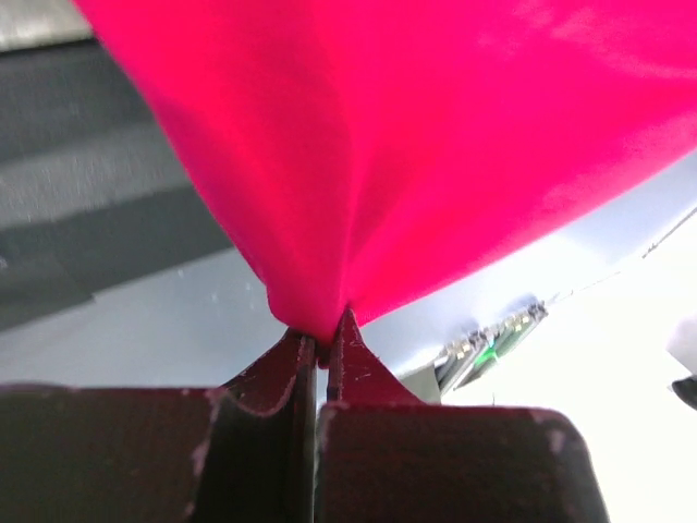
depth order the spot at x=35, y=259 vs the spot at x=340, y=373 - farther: spot at x=35, y=259
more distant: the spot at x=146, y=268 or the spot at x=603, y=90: spot at x=146, y=268
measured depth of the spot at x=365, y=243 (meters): 0.159
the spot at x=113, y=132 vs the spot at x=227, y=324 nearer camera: spot at x=113, y=132
